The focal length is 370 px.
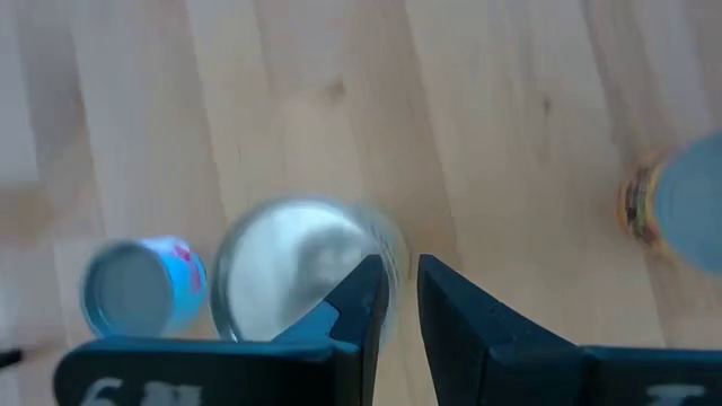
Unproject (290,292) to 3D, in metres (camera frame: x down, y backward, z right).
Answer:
(0.031, -0.131, -0.026)

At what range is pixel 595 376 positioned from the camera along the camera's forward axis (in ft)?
0.116

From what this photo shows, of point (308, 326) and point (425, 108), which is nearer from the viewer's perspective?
point (308, 326)

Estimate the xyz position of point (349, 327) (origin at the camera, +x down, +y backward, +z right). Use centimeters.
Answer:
(2.1, -6.3, -0.3)

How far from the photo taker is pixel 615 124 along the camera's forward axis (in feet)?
0.645

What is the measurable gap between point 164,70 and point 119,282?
0.145 m

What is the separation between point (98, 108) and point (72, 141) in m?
0.032

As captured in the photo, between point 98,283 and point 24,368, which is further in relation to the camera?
point 24,368

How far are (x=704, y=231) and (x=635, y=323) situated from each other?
6.1 cm

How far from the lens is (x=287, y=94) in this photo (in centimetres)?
23.3

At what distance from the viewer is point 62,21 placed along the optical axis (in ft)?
0.881

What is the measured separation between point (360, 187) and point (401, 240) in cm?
4.0

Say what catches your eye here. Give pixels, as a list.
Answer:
- silver-topped can (296, 271)

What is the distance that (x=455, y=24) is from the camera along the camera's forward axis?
0.214 m

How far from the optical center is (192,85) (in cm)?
24.7

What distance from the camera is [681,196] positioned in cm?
16.4

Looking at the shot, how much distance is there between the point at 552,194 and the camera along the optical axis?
202 mm

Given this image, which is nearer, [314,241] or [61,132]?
[314,241]
